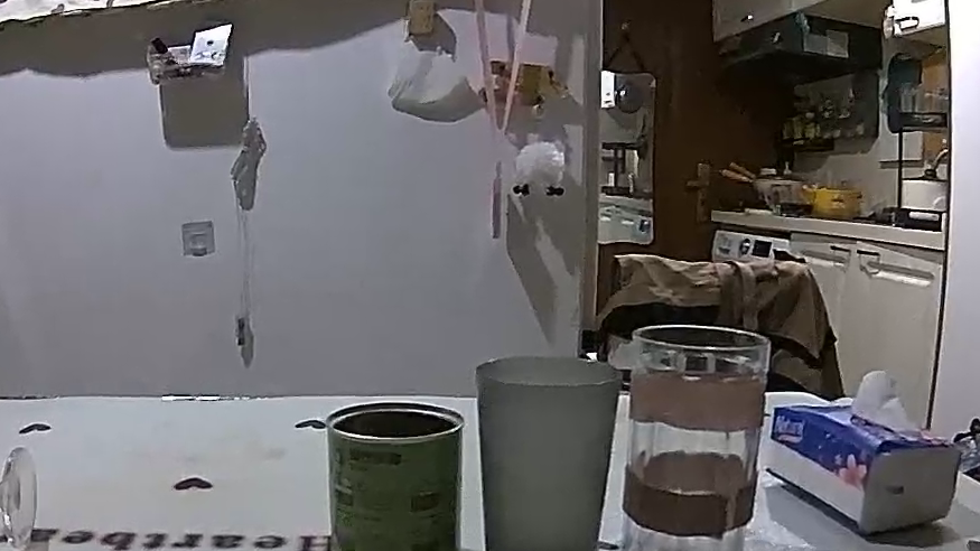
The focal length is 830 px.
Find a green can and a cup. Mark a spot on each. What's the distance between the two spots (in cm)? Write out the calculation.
Green can: pixel (391, 456), depth ≈ 40.7 cm
Cup: pixel (541, 410), depth ≈ 39.8 cm
Gap across the image ≈ 7.6 cm
Depth gap = 40.7 - 39.8 = 0.9 cm
Distance = √(gap across the image² + depth gap²) = √(7.6² + 0.9²) = 7.7 cm
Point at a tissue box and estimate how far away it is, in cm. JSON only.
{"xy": [883, 476], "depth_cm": 46.2}
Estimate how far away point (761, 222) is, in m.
2.947
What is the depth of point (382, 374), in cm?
141.8
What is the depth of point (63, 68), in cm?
125.1
